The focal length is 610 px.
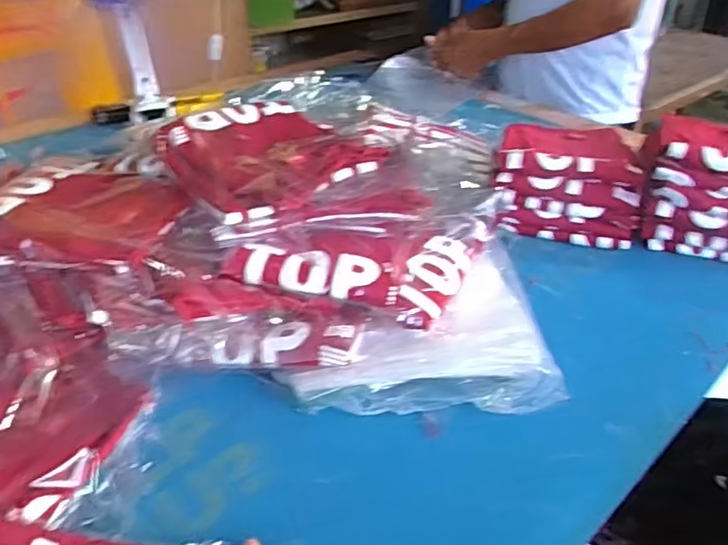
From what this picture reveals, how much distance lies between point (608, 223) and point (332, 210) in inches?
14.77

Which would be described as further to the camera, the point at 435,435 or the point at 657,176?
the point at 657,176

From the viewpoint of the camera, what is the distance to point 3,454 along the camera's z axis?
504 mm

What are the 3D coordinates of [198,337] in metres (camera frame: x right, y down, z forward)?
(-0.163, 0.065, 0.616)

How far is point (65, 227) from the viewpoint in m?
0.67

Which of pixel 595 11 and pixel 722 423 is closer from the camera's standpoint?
pixel 722 423

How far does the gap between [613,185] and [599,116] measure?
0.57m

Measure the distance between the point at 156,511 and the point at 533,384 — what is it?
34.5cm

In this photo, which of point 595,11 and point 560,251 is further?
point 595,11

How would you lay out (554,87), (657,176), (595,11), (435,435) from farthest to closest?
(554,87)
(595,11)
(657,176)
(435,435)

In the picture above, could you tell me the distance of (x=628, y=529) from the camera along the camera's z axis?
0.71 meters

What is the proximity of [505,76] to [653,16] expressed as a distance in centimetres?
31.4

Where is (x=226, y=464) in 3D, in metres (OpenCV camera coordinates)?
(-0.118, 0.167, 0.541)

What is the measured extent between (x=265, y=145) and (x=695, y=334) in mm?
538

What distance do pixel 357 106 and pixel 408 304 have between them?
547 mm

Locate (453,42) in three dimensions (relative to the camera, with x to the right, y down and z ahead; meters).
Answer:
(0.200, -0.515, 1.362)

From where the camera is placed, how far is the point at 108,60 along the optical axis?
1361 mm

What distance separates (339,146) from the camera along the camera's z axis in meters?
0.75

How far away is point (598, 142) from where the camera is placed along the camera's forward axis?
903mm

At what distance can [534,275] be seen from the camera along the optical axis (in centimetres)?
79.7

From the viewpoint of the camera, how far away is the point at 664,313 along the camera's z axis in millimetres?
683

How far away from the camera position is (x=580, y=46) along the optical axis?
47.25 inches

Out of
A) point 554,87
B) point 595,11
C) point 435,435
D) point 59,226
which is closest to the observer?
point 435,435
